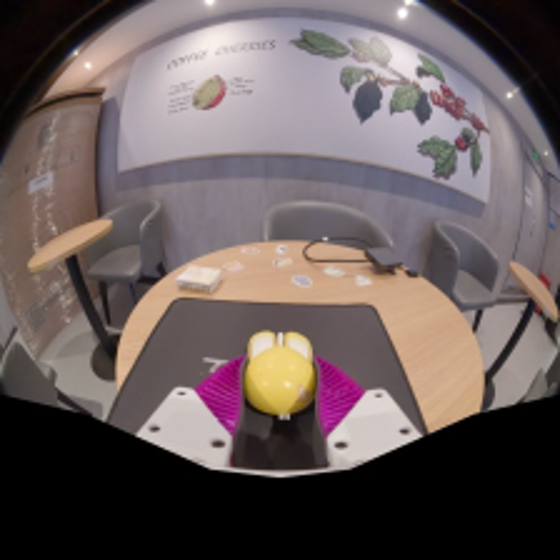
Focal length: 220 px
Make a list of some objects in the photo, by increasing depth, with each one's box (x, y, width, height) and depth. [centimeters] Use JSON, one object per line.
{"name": "black mat", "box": [108, 300, 320, 148], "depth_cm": 22.2}
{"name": "white box", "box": [175, 265, 47, 27], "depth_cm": 33.1}
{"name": "black power adapter", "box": [365, 248, 37, 27], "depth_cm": 40.1}
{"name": "gray chair", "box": [262, 200, 130, 48], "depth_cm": 110.2}
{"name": "gray chair", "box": [85, 200, 80, 125], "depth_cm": 127.8}

